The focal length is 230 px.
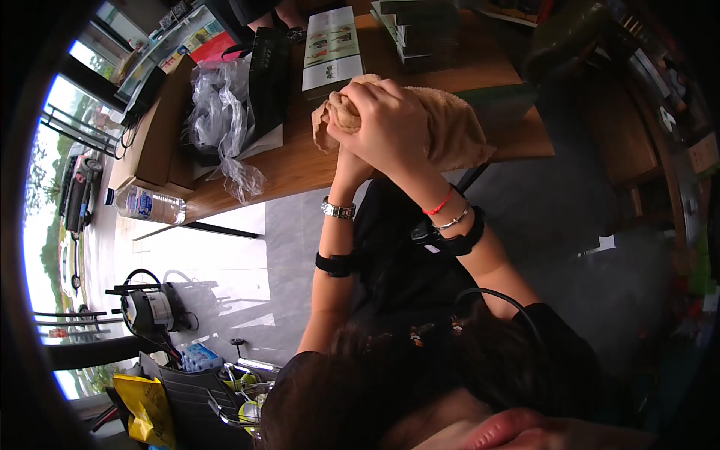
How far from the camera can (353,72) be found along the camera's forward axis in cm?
30.3

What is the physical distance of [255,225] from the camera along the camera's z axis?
3.919 feet

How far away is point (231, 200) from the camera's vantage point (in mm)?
396

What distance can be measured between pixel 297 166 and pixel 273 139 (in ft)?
0.246

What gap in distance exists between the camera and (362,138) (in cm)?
23.2

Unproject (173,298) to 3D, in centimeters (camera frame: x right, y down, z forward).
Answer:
(-155.1, 54.0, 119.3)

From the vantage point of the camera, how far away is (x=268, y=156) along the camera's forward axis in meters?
0.396

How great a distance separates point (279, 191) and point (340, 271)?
0.182m

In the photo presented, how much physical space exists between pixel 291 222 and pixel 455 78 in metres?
1.118

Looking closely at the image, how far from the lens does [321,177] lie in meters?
0.374

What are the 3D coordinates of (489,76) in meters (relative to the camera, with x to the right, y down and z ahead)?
(0.242, -0.322, 0.366)

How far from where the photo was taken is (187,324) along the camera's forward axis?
1.178 m

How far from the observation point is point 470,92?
0.250 metres

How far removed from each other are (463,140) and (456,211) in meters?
0.119

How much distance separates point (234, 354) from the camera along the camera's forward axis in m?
1.106

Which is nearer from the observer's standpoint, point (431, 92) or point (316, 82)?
point (431, 92)

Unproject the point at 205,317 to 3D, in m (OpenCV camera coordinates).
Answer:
(-1.174, 0.618, 1.181)

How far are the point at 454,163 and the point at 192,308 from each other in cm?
187.8

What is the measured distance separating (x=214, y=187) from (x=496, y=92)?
0.535 m
